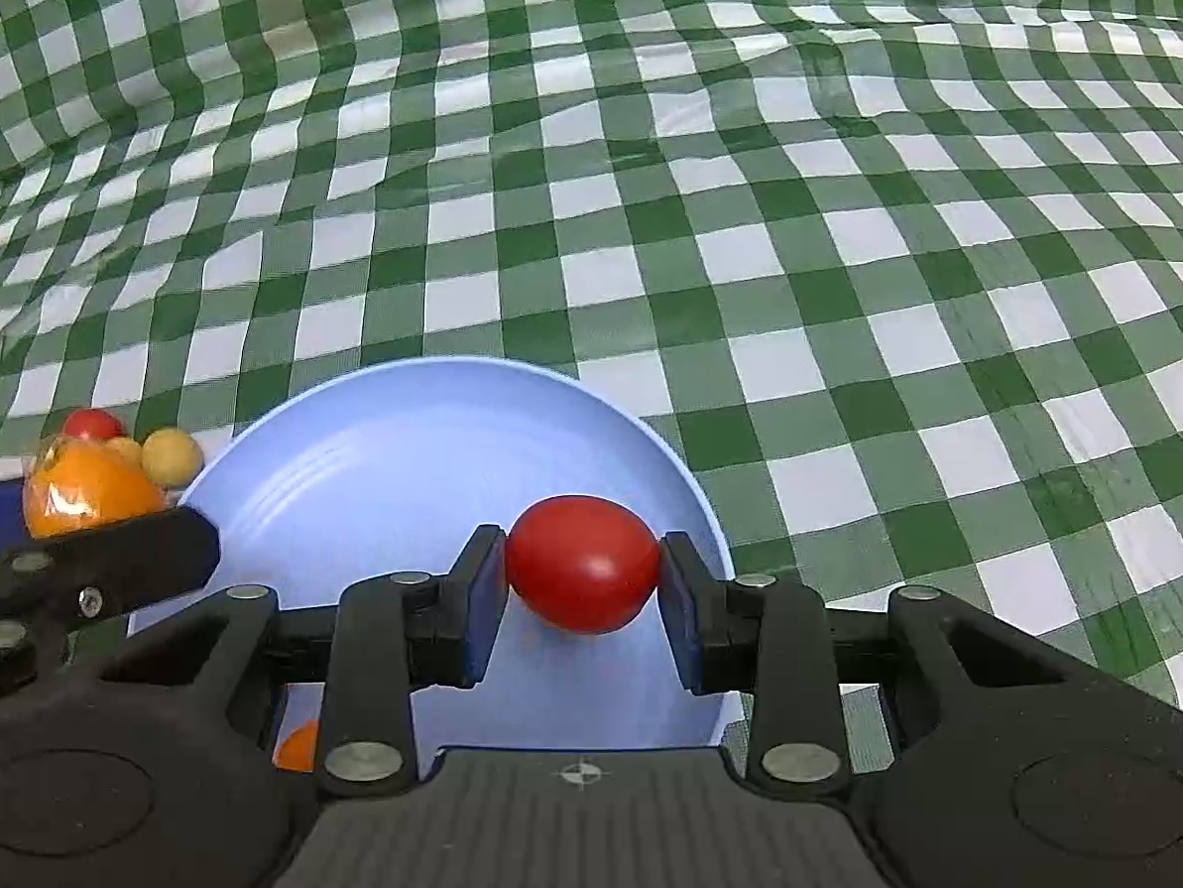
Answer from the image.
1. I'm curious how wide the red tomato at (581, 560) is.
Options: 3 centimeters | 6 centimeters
3 centimeters
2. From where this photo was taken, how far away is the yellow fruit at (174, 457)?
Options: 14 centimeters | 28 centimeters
28 centimeters
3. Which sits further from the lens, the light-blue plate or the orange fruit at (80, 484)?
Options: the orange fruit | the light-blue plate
the light-blue plate
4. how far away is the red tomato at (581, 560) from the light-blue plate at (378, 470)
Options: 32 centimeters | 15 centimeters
15 centimeters
